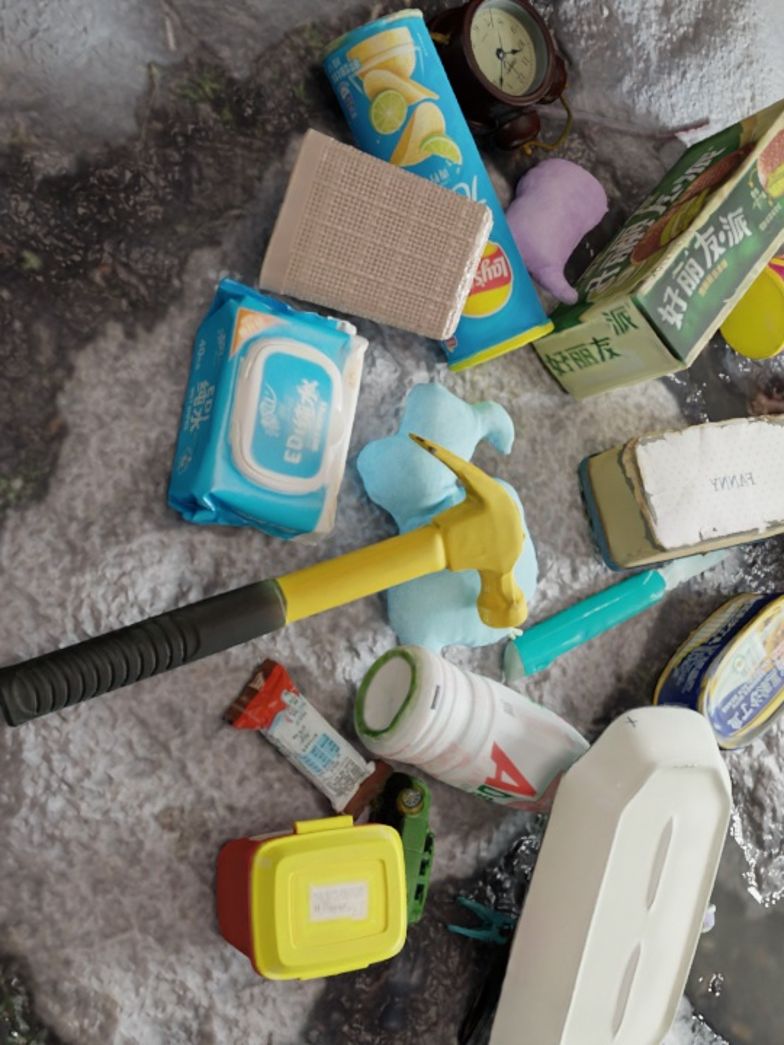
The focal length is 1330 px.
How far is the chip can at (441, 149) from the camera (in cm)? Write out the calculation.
Edges: (363, 25), (503, 355)
True span across the line of sight ~ 22.3 cm
Apparent span = sqrt((503 - 363)**2 + (355 - 25)**2) = 358 px
Depth = focal length * true span / apparent span = 1330 * 22.3 / 358 = 82.8 cm
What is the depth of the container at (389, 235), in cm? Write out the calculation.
Edges: (278, 211), (475, 276)
True span across the line of sight ~ 11.8 cm
Apparent span = sqrt((475 - 278)**2 + (276 - 211)**2) = 207 px
Depth = focal length * true span / apparent span = 1330 * 11.8 / 207 = 75.8 cm
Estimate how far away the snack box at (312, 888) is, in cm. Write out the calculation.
Edges: (216, 898), (407, 898)
True span across the line of sight ~ 10.5 cm
Apparent span = 407 - 216 = 191 px
Depth = focal length * true span / apparent span = 1330 * 10.5 / 191 = 73.1 cm
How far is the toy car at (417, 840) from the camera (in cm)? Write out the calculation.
Edges: (397, 772), (409, 924)
True span across the line of sight ~ 9.0 cm
Apparent span = sqrt((409 - 397)**2 + (924 - 772)**2) = 152 px
Depth = focal length * true span / apparent span = 1330 * 9.0 / 152 = 78.8 cm
